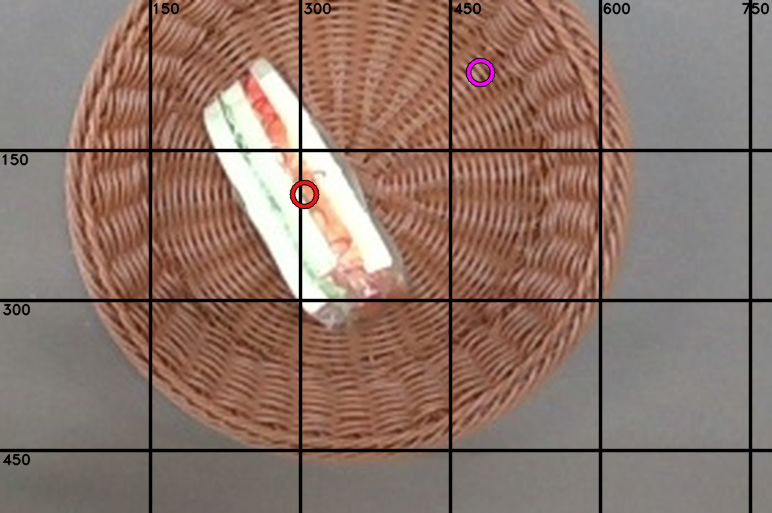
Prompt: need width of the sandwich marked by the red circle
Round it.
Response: That'd be about 5 cm.

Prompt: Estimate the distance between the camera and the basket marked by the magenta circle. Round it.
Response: I'd estimate 58 cm.

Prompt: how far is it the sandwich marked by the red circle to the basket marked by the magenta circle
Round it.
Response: I'd say 14 cm.

